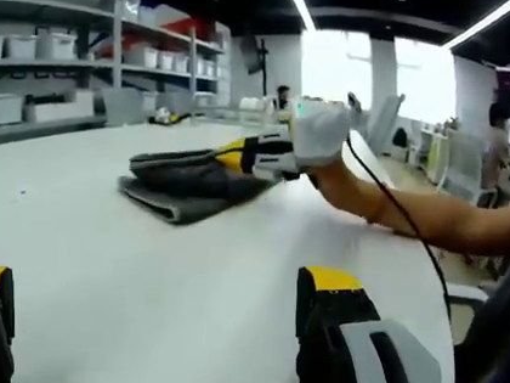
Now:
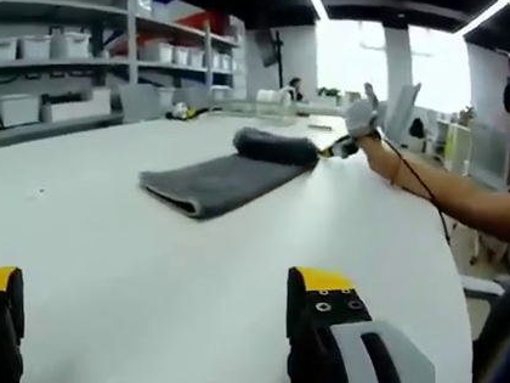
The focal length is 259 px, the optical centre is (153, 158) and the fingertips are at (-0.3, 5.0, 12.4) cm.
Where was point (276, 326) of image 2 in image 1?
[264, 331]
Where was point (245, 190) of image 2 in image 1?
[224, 197]
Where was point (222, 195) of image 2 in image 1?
[201, 201]
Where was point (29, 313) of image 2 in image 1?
[18, 313]
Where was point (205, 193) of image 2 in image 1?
[184, 199]
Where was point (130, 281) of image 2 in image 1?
[111, 284]
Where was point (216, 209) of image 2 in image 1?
[194, 216]
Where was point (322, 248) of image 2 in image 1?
[300, 256]
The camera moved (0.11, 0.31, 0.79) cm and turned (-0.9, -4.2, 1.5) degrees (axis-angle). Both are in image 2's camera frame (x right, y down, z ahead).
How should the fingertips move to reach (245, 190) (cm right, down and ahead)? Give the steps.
Same point in image 1: (224, 197)
Lens distortion: small
Without the rotation = (224, 197) rotated by (0.9, 4.2, -1.5) degrees = (246, 192)
Shift in y = 192 - 190 = 2 px, too small to triangulate
Depth ≈ 35.4 cm
Right of the camera ≈ 13.3 cm
Down from the camera ≈ 4.6 cm
From the fingertips = (right, down, depth) - fingertips = (13.3, 4.6, 35.4) - (-0.3, 5.0, 12.4) = (13.6, -0.4, 23.0) cm
Between the fingers? no
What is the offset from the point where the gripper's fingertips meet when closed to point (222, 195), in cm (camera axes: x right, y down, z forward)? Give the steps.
Same point in image 1: (201, 201)
Lens distortion: small
Without the rotation = (201, 201) rotated by (0.9, 4.2, -1.5) degrees = (222, 196)
Shift in y = 196 - 195 = 1 px, too small to triangulate
Depth ≈ 33.7 cm
Right of the camera ≈ 9.3 cm
Down from the camera ≈ 4.9 cm
From the fingertips = (right, down, depth) - fingertips = (9.3, 4.9, 33.7) - (-0.3, 5.0, 12.4) = (9.6, -0.1, 21.3) cm
Between the fingers? no
